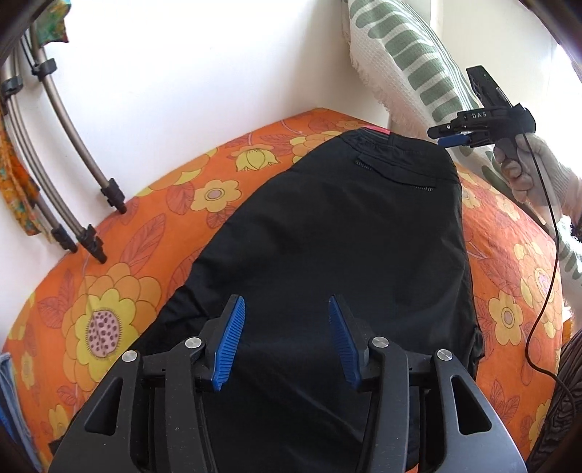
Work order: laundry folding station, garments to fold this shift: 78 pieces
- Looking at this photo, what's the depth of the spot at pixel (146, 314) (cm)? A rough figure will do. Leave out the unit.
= 17
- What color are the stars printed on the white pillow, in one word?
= Stripes.
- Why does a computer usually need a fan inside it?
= A fan moves air over the hot parts so that they don't overheat.
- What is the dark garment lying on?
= It is lying on an orange sheet with a floral print.
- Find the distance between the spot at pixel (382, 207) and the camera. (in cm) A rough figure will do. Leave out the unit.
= 23
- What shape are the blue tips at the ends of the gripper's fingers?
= They are flat, narrow strips that lean in toward each other.
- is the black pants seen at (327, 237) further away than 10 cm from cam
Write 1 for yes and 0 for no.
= 1
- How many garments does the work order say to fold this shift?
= 78 pieces.
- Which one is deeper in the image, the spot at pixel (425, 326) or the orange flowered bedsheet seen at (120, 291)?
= orange flowered bedsheet seen at (120, 291)
